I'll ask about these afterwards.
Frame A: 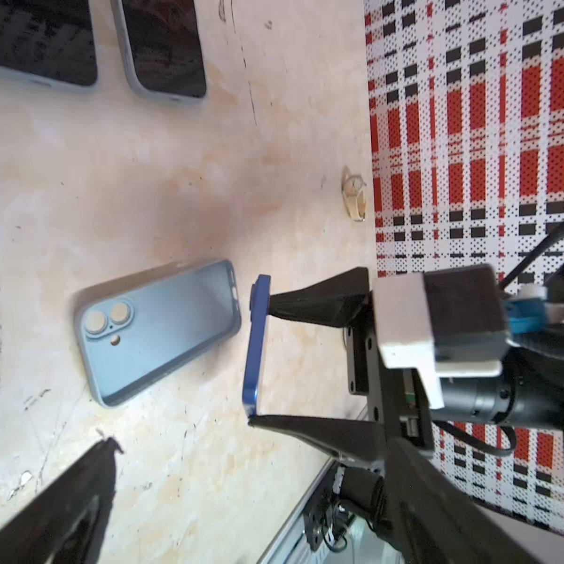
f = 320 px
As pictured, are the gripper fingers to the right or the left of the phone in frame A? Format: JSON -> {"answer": "right"}
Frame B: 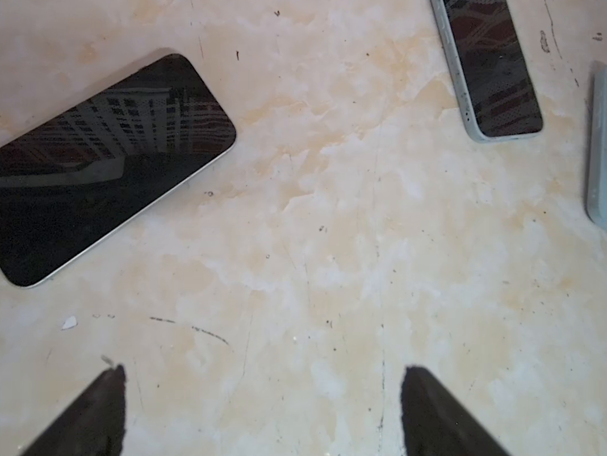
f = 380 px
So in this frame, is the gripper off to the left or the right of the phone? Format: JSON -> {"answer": "left"}
